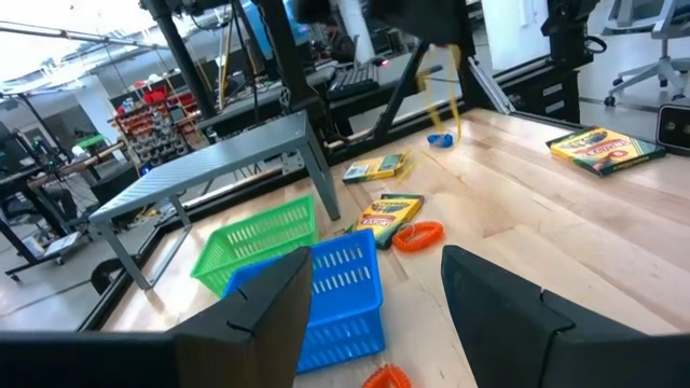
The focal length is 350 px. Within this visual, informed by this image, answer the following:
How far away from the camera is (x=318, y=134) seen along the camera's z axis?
28.76 inches

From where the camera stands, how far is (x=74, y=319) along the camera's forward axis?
246.6 cm

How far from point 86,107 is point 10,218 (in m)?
1.381

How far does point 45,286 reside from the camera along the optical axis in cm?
324.0

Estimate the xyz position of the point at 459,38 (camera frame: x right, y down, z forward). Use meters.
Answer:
(0.084, -0.120, 0.261)

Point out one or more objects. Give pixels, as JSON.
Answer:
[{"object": "yellow rubber band", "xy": [444, 92]}]

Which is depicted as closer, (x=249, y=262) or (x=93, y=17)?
(x=249, y=262)

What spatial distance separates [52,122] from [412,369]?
16.421ft

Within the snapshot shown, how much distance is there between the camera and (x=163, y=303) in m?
0.477

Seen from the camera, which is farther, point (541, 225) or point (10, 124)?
point (10, 124)

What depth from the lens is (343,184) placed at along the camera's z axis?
0.626m

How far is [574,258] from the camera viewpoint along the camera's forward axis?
0.298 metres

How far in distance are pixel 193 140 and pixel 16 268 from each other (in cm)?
227.7

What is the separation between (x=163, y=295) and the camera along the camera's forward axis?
0.496 m

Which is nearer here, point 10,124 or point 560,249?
point 560,249

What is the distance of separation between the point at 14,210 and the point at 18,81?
139.2 cm

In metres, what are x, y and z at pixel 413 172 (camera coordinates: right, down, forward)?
(0.107, -0.040, 0.570)

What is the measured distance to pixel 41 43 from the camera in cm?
365.1
